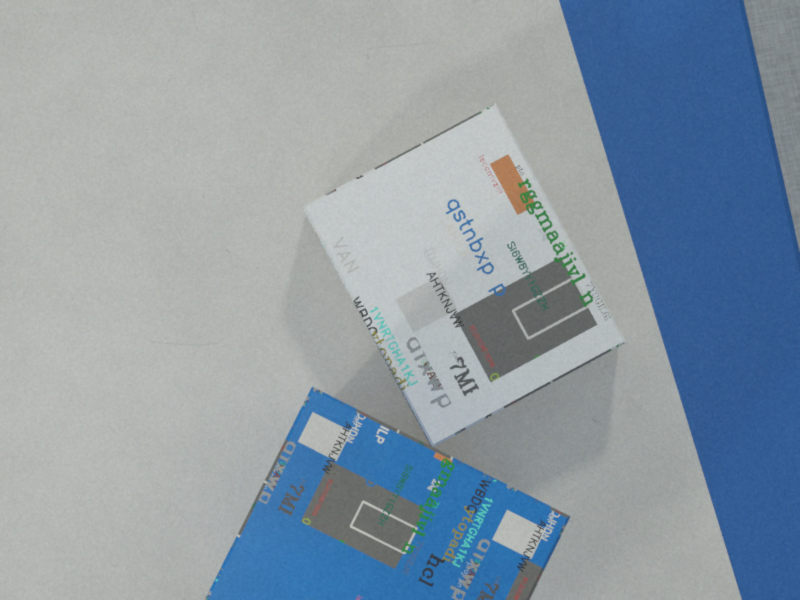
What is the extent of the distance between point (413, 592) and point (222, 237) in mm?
231

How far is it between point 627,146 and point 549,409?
9.1cm

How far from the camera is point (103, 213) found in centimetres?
75.2

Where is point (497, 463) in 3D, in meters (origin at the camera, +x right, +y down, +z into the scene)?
(0.032, 0.054, 0.747)

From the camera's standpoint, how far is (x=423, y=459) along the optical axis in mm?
551

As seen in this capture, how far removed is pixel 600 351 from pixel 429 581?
0.191 metres

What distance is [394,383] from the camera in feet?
2.456

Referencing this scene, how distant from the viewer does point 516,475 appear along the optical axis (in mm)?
747

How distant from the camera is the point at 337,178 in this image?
753 mm

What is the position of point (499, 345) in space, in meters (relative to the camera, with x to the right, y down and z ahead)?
(0.032, 0.015, 0.724)

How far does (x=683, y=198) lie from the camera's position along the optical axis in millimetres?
753

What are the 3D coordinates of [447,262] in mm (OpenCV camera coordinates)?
(15, -12, 725)

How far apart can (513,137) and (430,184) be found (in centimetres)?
3.1

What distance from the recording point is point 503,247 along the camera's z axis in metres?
0.725

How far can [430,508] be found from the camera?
0.550 meters

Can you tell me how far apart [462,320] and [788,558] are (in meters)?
0.136

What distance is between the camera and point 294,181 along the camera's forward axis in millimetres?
753
